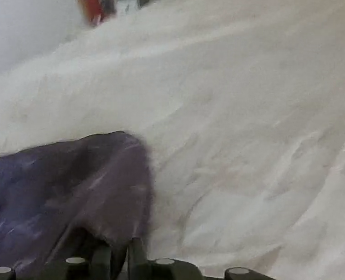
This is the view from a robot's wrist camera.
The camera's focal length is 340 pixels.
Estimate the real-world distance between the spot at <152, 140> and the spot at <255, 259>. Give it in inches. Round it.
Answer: approximately 7 in
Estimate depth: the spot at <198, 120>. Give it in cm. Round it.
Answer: approximately 34 cm
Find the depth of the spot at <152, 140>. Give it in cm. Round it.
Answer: approximately 33 cm
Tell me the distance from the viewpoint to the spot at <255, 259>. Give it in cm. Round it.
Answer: approximately 19 cm
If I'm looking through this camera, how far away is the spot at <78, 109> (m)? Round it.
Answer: approximately 0.42 m
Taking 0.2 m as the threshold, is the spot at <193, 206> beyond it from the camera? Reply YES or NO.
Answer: YES
